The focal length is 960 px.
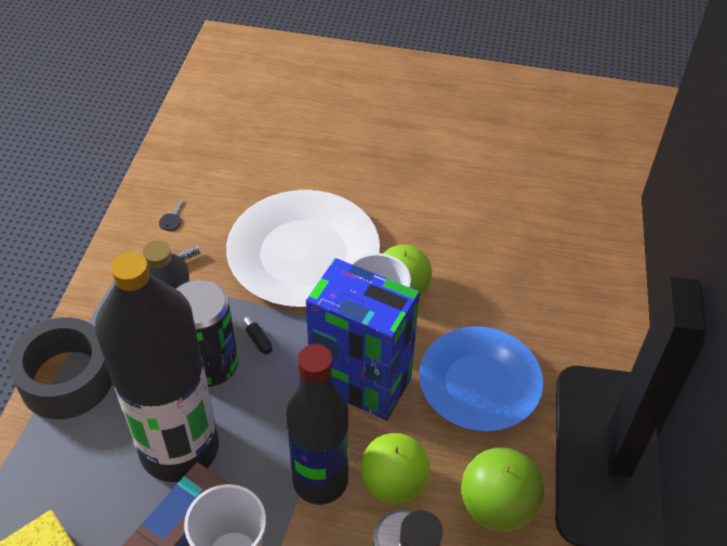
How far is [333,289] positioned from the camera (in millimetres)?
986

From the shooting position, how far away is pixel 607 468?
103.5 centimetres

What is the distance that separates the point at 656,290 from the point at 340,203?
435mm

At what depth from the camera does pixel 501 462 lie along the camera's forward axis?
96.4 cm

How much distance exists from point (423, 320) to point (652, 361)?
344mm

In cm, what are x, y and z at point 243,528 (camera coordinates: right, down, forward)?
(-12.2, 26.0, 98.0)

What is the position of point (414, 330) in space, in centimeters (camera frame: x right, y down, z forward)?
(5.5, 6.2, 103.5)

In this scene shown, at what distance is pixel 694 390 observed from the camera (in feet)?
2.74

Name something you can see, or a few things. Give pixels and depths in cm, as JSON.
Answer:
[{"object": "monitor", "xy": [716, 336], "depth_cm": 78.8}, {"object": "bottle", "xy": [157, 371], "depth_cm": 86.5}, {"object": "key", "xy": [171, 219], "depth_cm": 126.1}, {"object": "plate", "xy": [480, 378], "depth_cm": 111.2}]

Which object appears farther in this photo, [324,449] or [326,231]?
[326,231]

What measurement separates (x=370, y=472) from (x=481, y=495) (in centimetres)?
11.5

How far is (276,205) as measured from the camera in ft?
4.15

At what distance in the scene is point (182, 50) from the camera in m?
2.81

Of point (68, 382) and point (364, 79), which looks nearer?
point (68, 382)

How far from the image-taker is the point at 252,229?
1.24 metres

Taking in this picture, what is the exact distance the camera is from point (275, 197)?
4.165 ft

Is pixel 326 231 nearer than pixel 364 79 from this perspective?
Yes

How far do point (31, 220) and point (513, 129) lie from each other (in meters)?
1.45
